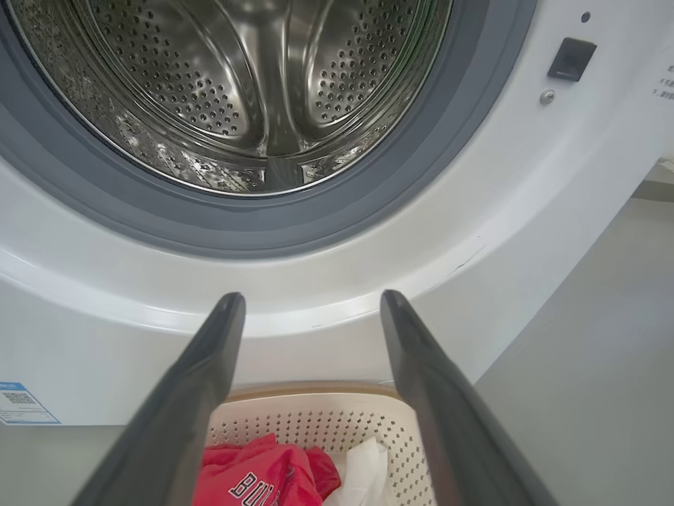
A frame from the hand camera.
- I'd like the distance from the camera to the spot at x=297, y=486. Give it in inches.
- Approximately 10.8 inches.
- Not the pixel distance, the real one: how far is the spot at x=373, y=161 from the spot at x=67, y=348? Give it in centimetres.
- Approximately 32.9 centimetres.
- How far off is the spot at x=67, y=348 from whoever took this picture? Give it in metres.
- Approximately 0.305 metres.
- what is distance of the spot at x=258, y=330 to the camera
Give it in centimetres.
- Approximately 32.7 centimetres.
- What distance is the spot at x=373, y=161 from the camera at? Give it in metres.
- Approximately 0.270 metres.
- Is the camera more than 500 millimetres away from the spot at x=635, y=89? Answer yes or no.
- No.
